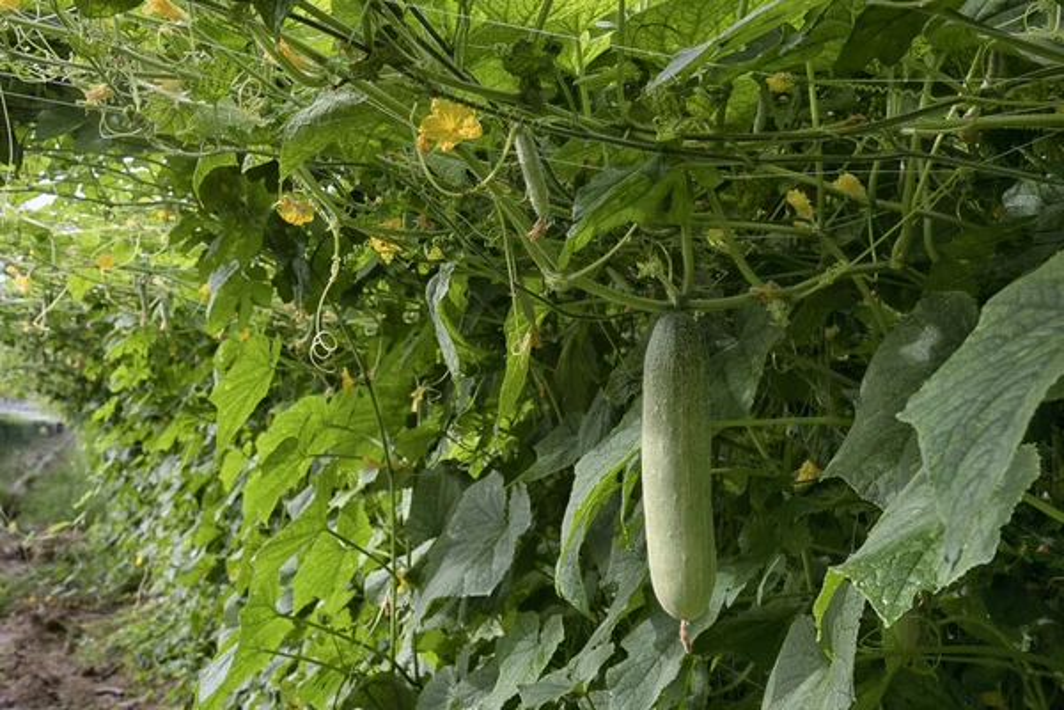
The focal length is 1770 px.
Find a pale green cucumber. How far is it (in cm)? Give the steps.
Pixel: (678, 465)
Edge pixels: (674, 313), (681, 618)
Apparent span = sqrt((681 - 674)^2 + (618 - 313)^2) = 305 px
Physical span: about 20.5 cm
Depth = focal length * physical span / apparent span = 1770 * 20.5 / 305 = 119.0 cm
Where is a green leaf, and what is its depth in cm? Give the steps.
Pixel: (891, 391)
Edge pixels: (857, 492), (946, 293)
Apparent span = sqrt((946 - 857)^2 + (492 - 293)^2) = 218 px
Physical span: about 15.2 cm
Depth = focal length * physical span / apparent span = 1770 * 15.2 / 218 = 123.4 cm
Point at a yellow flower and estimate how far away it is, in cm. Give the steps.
Pixel: (449, 125)
Edge pixels: (421, 130), (479, 121)
Apparent span = sqrt((479 - 421)^2 + (130 - 121)^2) = 59 px
Physical span: about 4.1 cm
Depth = focal length * physical span / apparent span = 1770 * 4.1 / 59 = 123.0 cm
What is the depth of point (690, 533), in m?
1.162
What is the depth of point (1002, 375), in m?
0.904
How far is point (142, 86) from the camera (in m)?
1.593
